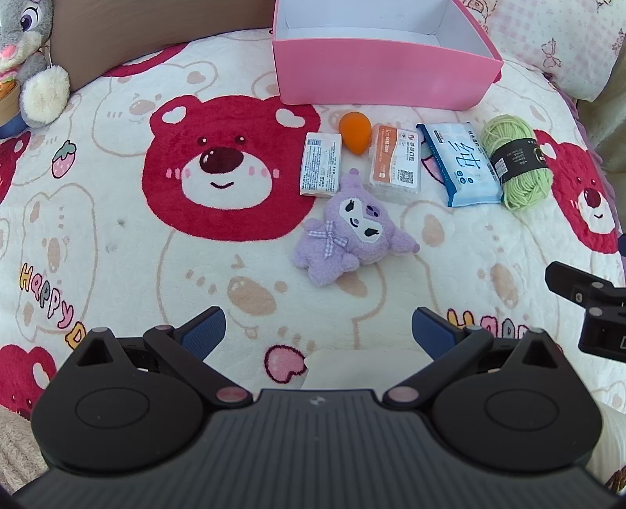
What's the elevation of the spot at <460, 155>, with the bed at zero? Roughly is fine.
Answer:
2 centimetres
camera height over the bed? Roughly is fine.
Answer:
28 centimetres
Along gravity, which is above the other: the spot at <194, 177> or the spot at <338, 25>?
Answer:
the spot at <338, 25>
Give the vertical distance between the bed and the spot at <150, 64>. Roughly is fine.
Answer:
2 centimetres
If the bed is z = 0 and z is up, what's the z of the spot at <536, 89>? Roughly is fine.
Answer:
2 centimetres
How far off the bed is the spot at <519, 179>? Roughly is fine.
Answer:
5 centimetres
